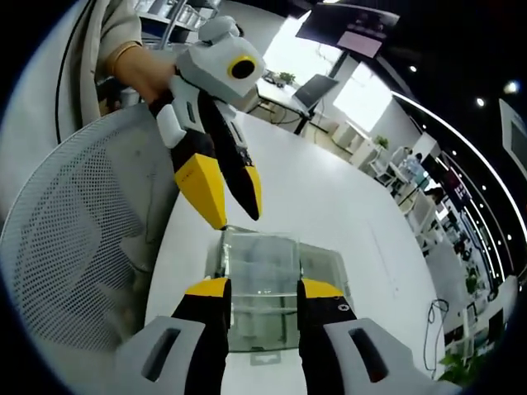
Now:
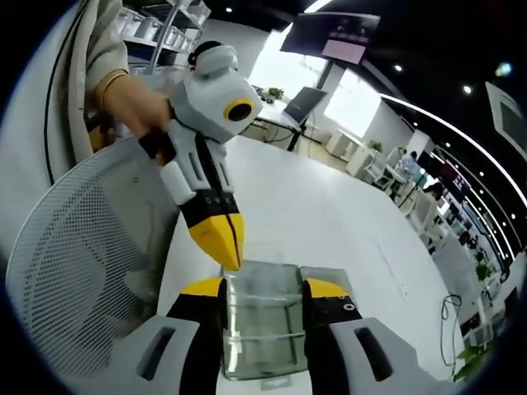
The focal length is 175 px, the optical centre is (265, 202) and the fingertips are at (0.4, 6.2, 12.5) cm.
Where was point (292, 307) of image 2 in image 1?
[287, 283]
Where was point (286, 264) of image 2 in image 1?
[284, 238]
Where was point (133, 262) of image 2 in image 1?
[130, 229]
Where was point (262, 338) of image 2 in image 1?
[254, 310]
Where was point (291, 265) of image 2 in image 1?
[290, 240]
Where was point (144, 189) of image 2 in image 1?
[147, 159]
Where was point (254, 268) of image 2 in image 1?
[253, 238]
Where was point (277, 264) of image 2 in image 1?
[276, 236]
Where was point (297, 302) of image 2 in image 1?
[292, 279]
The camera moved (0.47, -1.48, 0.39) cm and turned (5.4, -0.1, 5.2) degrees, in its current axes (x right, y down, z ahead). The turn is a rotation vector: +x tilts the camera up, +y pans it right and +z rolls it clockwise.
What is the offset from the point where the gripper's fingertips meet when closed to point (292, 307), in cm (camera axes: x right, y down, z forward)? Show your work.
In image 1: (287, 283)
Lens distortion: too large to triangulate
Estimated depth ~ 22.6 cm
Right of the camera ~ 4.2 cm
Down from the camera ~ 15.9 cm
From the fingertips = (right, down, depth) - fingertips = (4.2, 15.9, 22.6) - (0.4, 6.2, 12.5) = (3.8, 9.7, 10.1) cm
If I closed now, would that point be between the fingertips? no
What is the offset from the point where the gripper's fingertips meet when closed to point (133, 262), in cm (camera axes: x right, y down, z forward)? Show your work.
In image 1: (130, 229)
Lens distortion: too large to triangulate
Estimated depth ~ 18.3 cm
Right of the camera ~ -18.5 cm
Down from the camera ~ 8.5 cm
From the fingertips = (right, down, depth) - fingertips = (-18.5, 8.5, 18.3) - (0.4, 6.2, 12.5) = (-18.9, 2.3, 5.8) cm
If I closed now, would that point be between the fingertips? no
